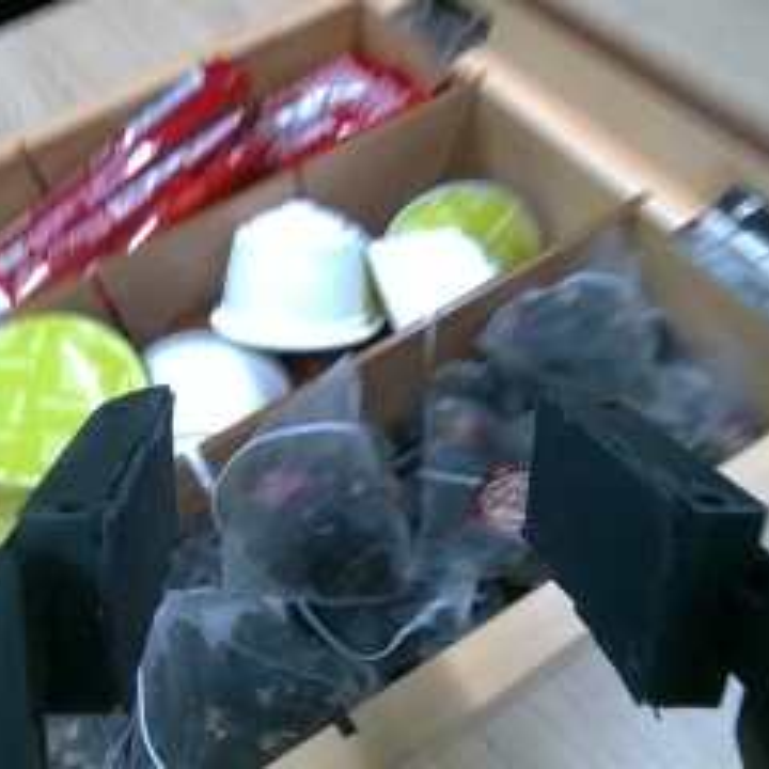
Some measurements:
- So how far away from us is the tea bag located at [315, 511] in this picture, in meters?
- In camera coordinates, the tea bag located at [315, 511] has a depth of 0.153 meters.
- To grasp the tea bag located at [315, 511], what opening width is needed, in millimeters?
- From the image, the width of the tea bag located at [315, 511] is estimated at 38 millimeters.
